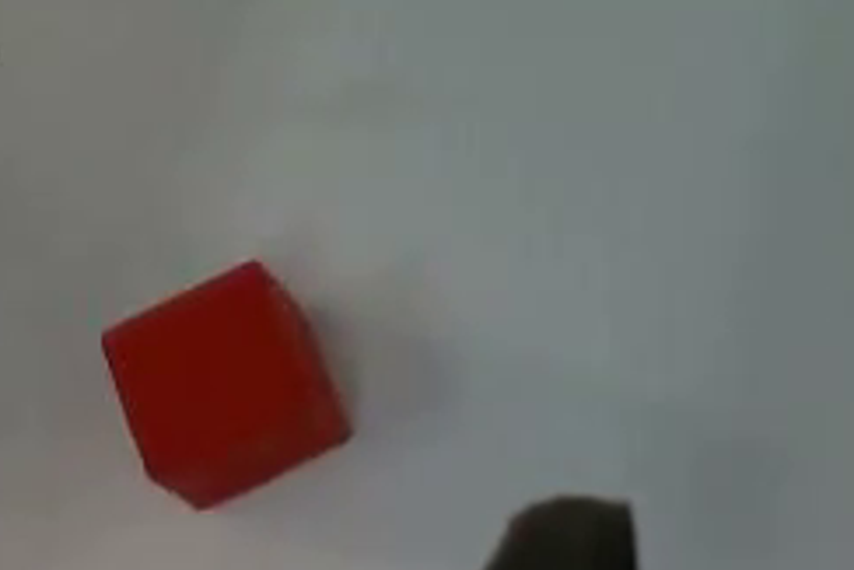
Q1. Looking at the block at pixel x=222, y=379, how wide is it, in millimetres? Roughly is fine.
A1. Approx. 32 mm.

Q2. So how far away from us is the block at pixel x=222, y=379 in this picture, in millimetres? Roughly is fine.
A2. Approx. 360 mm.

